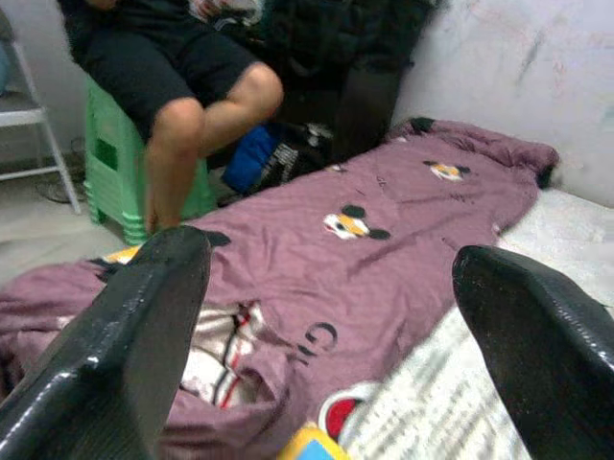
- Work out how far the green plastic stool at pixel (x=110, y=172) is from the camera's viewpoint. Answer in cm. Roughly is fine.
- approximately 113 centimetres
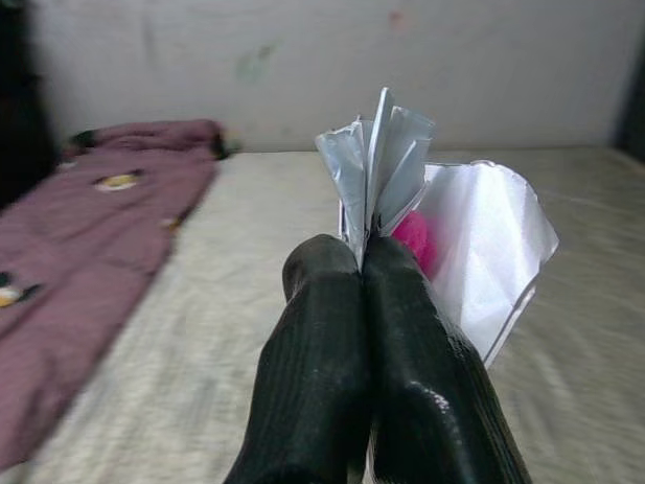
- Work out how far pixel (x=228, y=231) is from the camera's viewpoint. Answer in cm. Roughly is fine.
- approximately 93 centimetres
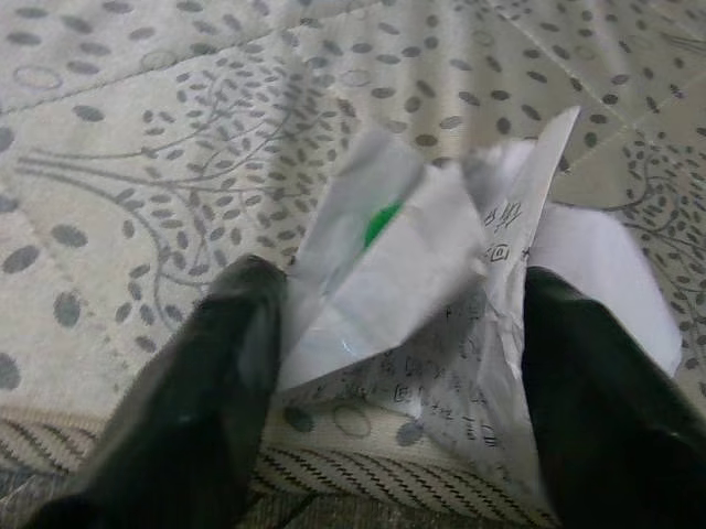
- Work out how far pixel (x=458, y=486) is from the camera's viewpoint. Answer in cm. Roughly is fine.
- approximately 9 centimetres
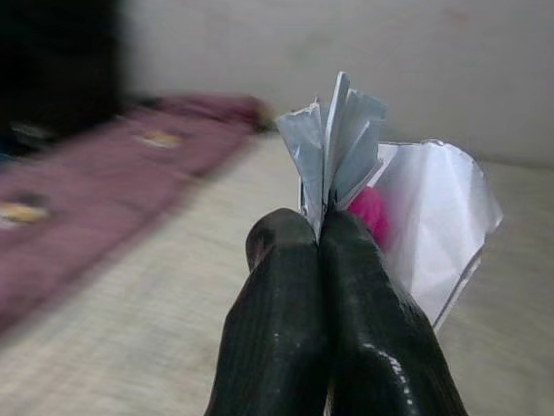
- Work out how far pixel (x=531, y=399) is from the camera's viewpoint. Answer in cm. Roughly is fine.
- approximately 43 centimetres
